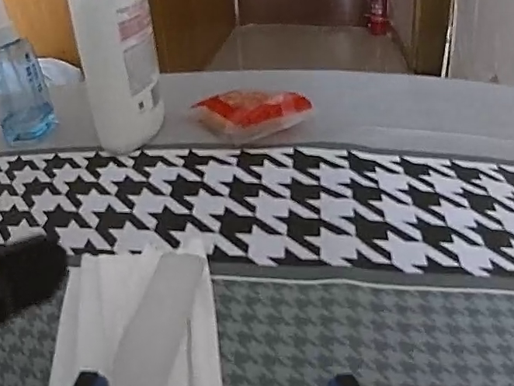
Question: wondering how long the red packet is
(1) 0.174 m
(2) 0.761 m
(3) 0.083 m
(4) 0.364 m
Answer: (3) 0.083 m

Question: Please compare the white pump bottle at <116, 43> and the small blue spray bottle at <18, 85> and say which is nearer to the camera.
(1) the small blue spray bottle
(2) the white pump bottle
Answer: (2) the white pump bottle

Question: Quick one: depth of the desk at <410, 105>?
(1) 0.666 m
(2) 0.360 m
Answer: (2) 0.360 m

